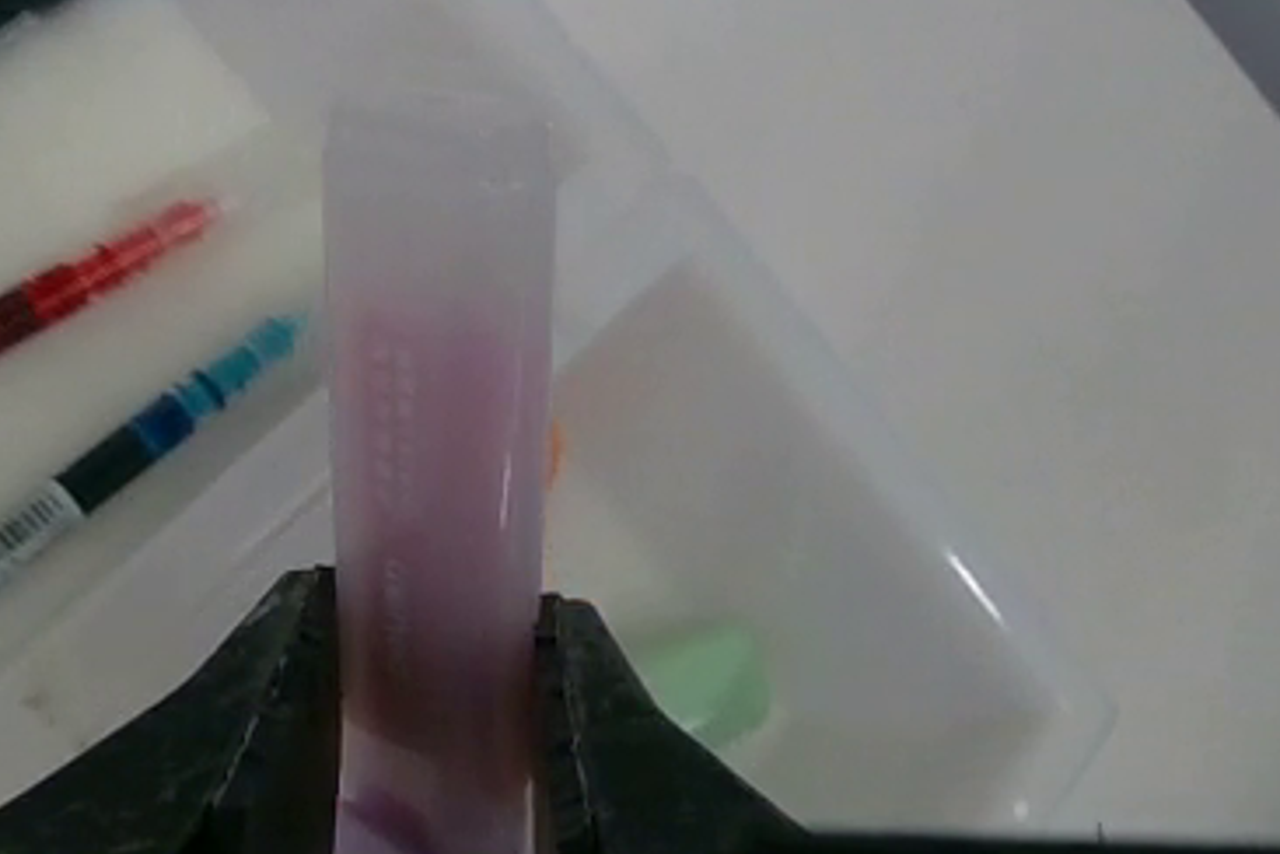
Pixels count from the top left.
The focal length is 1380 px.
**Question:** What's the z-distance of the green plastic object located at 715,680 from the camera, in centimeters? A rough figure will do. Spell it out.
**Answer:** Twenty-eight centimetres.

